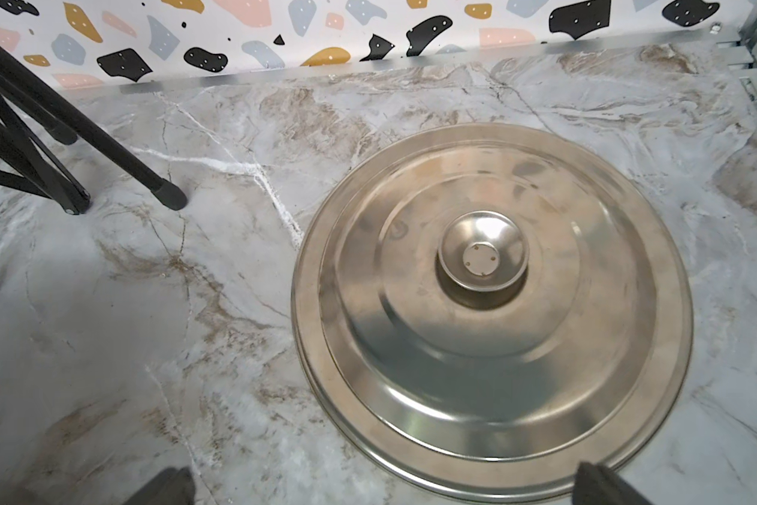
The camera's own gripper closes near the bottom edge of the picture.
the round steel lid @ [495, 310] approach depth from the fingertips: 15.1 cm
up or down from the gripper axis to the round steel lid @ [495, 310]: Down
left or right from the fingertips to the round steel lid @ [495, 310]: Right
